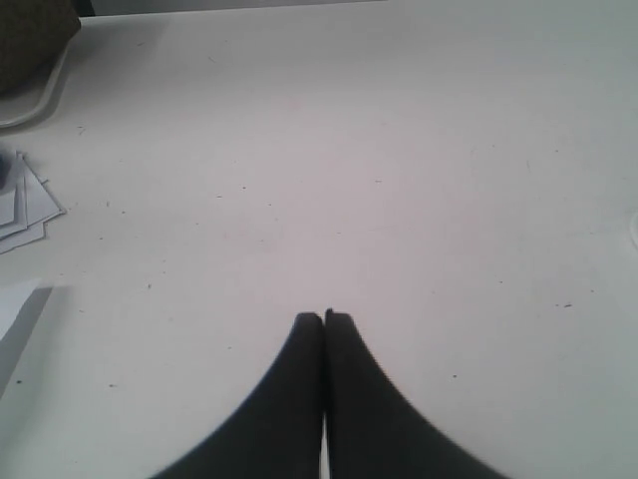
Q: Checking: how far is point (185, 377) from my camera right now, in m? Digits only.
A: 0.26
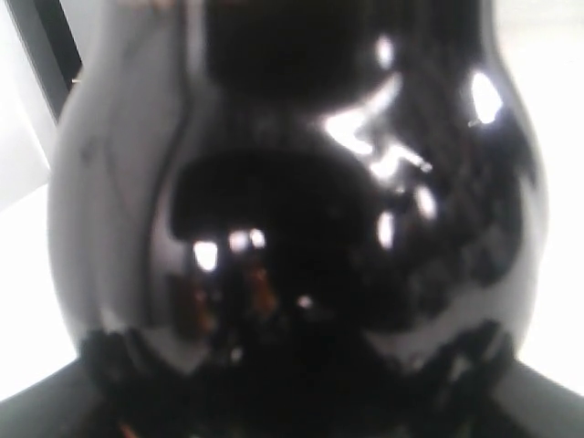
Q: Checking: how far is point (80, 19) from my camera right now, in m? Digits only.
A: 0.87
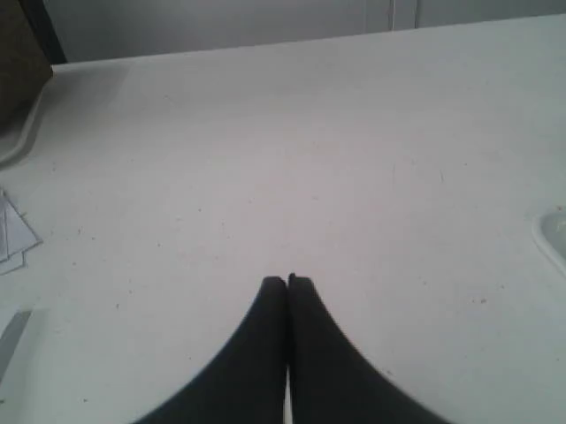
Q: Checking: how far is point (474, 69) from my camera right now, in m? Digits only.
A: 0.56
